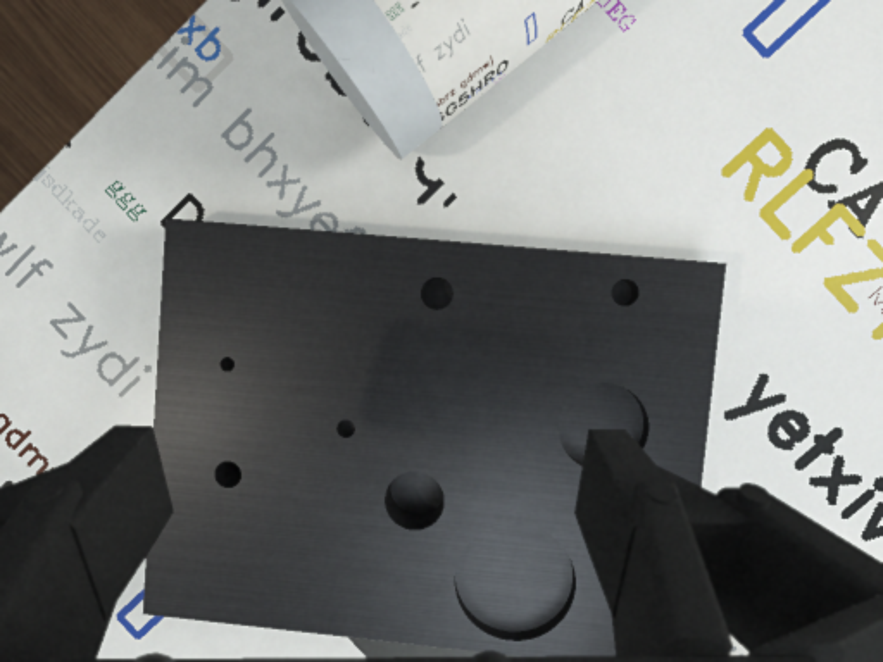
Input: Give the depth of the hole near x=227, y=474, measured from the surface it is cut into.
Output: About 0.5 inches.
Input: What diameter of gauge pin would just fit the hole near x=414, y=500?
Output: About 0.7 inches.
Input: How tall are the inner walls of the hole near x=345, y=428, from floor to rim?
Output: About 0.2 inches.
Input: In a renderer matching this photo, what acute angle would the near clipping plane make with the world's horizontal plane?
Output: About 4°.
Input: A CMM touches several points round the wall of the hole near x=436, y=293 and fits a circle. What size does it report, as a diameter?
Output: About 0.4 inches.
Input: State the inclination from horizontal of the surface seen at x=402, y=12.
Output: About 18°.
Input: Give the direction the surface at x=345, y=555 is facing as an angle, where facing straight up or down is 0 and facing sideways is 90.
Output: About 0°.
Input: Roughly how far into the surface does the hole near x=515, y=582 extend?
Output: About 0.2 inches.
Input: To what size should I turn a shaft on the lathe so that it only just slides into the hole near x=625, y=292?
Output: About 0.3 inches.
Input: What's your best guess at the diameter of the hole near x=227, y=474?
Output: About 0.3 inches.
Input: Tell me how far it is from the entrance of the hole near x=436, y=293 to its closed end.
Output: About 0.4 inches.
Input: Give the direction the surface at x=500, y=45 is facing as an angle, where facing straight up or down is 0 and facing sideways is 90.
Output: About 66°.
